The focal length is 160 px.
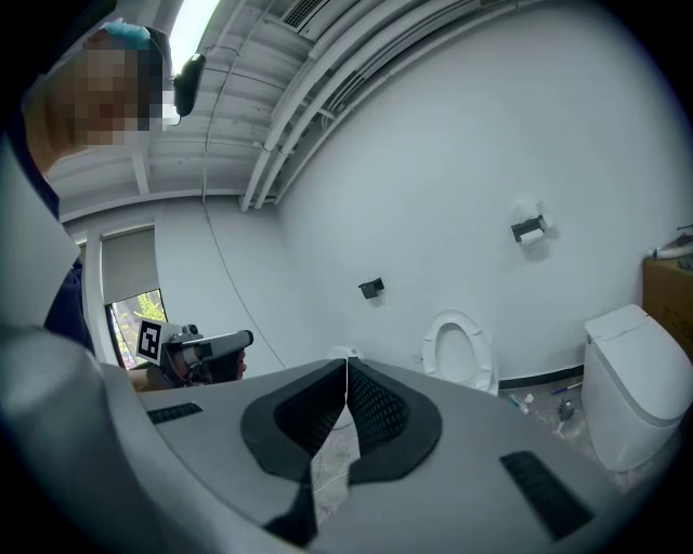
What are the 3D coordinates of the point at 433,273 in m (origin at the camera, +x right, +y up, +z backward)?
(0.572, 0.027, -1.012)

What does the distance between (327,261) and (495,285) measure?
1.40m

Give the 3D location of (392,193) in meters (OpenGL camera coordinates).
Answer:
(0.319, 0.599, -1.063)

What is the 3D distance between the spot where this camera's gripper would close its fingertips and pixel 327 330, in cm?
189.4

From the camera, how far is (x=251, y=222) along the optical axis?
181.6 cm

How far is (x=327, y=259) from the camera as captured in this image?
64.14 inches

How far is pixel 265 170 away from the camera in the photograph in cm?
155.4

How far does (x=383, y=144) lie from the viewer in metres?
1.00

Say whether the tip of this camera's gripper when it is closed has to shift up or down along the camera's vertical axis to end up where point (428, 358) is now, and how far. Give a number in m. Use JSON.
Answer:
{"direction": "down", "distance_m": 0.406}

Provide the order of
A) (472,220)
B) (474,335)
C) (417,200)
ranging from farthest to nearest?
(417,200)
(472,220)
(474,335)

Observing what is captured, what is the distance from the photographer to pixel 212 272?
1391 mm

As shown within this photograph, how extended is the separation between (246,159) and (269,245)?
1057 mm

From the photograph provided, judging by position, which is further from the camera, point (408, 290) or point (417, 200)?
point (408, 290)

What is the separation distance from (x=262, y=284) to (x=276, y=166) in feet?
4.14

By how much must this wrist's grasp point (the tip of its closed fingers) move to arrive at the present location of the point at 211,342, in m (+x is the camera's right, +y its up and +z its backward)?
(-0.190, -0.042, -0.081)

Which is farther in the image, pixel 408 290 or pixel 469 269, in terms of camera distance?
pixel 408 290

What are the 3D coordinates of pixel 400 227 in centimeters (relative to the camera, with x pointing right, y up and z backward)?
(36.9, 34.9, -109.1)

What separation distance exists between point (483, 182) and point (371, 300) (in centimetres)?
116.2

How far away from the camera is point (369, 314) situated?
143.6 cm

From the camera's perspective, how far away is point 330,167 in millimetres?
1347

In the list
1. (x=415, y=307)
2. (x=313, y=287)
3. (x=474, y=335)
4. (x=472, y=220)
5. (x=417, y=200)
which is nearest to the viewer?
(x=474, y=335)

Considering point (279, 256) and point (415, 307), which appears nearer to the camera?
point (415, 307)

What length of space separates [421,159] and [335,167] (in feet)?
2.56

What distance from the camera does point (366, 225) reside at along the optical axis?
1.26 m

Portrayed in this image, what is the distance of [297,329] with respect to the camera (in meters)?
1.83

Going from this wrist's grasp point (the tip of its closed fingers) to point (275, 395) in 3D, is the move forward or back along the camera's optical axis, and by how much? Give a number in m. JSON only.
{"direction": "back", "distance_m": 0.047}

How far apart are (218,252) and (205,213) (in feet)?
1.71
